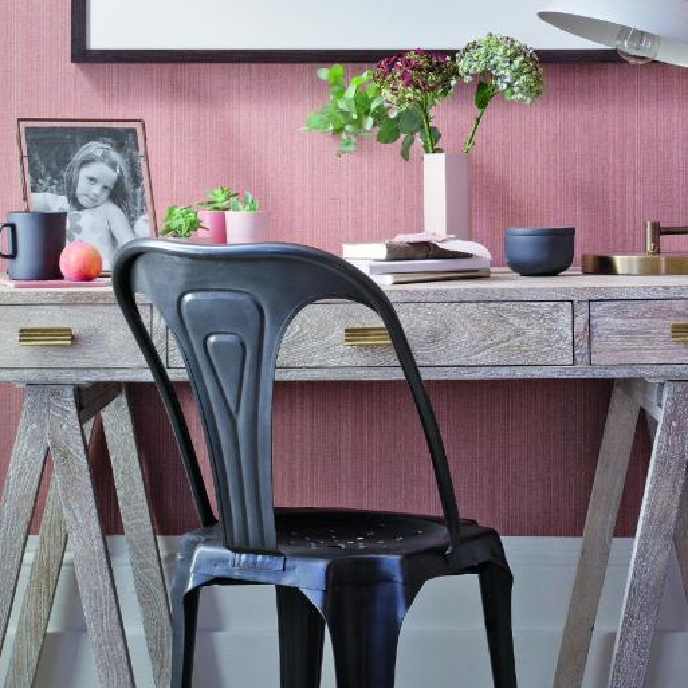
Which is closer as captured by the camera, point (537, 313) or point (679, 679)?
point (537, 313)

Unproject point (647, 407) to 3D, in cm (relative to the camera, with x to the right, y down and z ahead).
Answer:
(47, 10, 195)

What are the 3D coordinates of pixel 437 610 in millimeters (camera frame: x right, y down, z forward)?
(171, 484, 2307)

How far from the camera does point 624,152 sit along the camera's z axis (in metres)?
2.27

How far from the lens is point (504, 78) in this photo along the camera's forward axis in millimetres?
2042

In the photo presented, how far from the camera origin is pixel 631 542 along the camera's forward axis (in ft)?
7.52

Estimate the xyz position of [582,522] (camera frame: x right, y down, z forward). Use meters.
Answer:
(0.44, 0.33, 2.31)

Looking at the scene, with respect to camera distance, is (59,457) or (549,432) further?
(549,432)

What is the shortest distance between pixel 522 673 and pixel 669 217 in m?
0.86

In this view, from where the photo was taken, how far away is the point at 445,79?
2076 millimetres

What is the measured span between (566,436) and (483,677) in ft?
1.50

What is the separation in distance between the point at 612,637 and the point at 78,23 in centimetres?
145

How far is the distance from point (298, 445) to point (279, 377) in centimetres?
62

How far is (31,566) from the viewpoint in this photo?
2288mm

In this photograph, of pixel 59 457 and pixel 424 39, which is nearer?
pixel 59 457

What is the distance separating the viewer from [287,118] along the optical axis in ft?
7.53

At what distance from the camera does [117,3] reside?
2255 mm

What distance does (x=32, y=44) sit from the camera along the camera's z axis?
7.52 ft

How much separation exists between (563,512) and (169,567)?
73cm

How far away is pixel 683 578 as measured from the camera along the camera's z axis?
214 cm

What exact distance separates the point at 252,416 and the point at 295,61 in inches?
35.9
